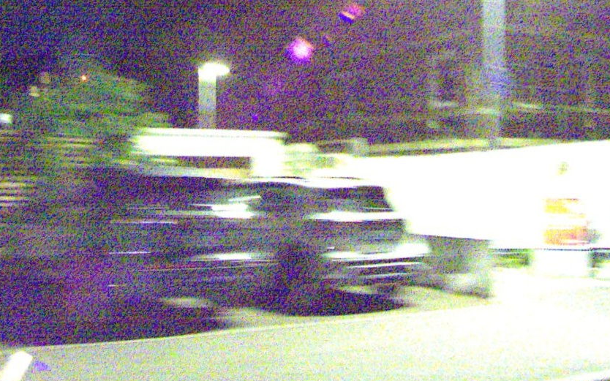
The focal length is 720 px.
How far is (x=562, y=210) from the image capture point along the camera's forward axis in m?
13.2

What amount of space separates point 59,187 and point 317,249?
3.19 meters

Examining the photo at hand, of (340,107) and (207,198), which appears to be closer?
(207,198)

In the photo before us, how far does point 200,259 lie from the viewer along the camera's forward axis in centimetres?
717

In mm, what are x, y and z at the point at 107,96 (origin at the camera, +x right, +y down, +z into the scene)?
(-3471, -1583, 12207)

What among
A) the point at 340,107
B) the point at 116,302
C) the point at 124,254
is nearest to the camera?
the point at 124,254

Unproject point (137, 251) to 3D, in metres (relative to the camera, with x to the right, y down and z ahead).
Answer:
(-1.62, 0.58, 6.82)

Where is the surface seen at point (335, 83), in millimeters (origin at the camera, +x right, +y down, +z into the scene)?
(829, -3107, 22148)

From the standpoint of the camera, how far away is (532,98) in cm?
1886

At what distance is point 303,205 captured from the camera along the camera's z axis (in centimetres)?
907

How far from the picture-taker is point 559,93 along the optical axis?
21212mm

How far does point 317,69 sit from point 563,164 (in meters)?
12.1

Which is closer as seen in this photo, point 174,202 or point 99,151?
point 174,202

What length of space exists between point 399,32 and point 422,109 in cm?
222

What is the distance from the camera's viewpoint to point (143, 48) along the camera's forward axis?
4137 centimetres

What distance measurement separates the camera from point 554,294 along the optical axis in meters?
10.7

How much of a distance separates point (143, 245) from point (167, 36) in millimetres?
35285

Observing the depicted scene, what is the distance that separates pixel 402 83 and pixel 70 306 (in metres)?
15.1

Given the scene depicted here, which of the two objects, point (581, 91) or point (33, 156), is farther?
point (581, 91)

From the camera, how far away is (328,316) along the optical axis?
830 centimetres

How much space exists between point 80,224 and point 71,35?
596cm

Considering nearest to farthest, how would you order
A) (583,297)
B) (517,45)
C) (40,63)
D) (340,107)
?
(583,297)
(517,45)
(340,107)
(40,63)

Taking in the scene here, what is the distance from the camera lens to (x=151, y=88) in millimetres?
41187
